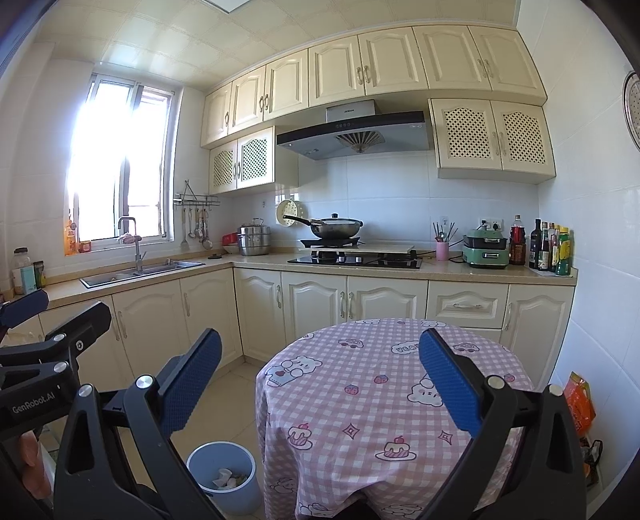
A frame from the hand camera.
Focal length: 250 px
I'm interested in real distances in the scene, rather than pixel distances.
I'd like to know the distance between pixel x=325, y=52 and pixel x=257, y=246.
159 centimetres
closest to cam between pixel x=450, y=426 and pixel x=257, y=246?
Pixel x=450, y=426
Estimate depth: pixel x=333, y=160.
182 centimetres
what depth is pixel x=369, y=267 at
122 centimetres
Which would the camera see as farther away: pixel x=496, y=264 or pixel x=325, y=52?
Pixel x=325, y=52
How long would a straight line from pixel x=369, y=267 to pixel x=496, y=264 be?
67 centimetres
